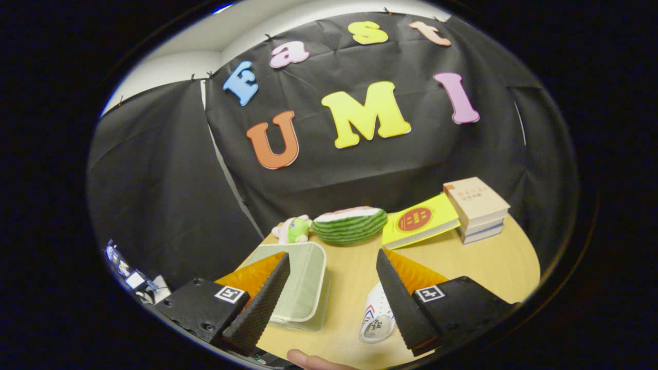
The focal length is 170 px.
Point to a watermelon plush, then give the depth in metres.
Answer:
(349, 223), 0.577 metres

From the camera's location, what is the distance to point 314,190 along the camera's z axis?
2.985ft

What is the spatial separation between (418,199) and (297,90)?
0.932 meters

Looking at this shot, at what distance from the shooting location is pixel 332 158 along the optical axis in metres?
0.831

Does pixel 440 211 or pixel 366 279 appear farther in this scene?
pixel 440 211

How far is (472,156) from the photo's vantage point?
24.96 inches

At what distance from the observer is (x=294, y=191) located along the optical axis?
3.104ft

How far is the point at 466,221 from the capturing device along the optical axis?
1.305 ft

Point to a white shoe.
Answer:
(377, 315)

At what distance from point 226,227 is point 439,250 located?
3.726ft

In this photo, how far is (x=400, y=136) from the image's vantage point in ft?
2.333

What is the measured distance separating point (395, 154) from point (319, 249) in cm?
59.8

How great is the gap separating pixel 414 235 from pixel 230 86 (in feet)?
4.956

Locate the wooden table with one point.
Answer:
[483, 261]

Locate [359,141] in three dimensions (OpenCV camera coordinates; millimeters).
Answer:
(123, -280, 771)

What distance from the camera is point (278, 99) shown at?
793mm

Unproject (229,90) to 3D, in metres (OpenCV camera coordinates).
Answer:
(-0.778, -0.865, 0.838)

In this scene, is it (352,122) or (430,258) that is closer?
(430,258)

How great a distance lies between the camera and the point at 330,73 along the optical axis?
66.8 centimetres

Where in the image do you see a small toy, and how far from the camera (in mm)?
[292,229], 667 mm
